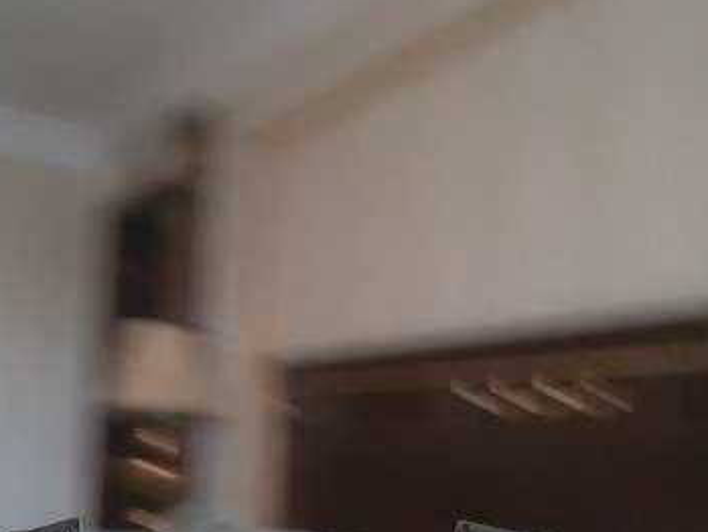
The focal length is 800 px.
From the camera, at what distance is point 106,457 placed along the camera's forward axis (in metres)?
3.722

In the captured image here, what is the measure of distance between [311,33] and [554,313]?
1.398 m

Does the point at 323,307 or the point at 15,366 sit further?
the point at 15,366

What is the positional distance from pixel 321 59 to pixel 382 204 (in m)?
0.624

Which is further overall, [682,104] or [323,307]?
[323,307]

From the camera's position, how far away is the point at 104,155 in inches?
161.17

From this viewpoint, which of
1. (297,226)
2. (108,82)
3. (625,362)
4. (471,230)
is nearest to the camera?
(625,362)

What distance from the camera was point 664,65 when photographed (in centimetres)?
169.4

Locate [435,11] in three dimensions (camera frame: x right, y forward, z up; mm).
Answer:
(205, 2244, 670)

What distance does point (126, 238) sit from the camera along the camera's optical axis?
3.855 meters

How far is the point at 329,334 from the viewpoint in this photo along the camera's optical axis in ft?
7.753

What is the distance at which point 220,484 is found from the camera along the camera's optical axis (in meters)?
2.707

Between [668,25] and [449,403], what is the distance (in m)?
0.894

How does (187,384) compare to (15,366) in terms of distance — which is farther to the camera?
(15,366)

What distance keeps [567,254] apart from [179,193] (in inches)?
75.43

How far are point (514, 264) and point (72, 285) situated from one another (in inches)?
106.24

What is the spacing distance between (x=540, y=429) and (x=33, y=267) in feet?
9.510

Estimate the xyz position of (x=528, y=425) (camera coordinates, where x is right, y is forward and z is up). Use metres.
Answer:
(0.364, 1.723, -0.340)

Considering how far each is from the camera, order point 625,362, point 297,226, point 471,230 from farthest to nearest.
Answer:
1. point 297,226
2. point 471,230
3. point 625,362

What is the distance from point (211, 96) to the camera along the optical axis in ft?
10.544

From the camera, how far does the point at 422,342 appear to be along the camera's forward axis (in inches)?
80.90

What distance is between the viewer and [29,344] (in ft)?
12.167

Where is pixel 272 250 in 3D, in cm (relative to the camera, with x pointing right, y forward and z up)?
(-27.5, 267.8, 4.8)
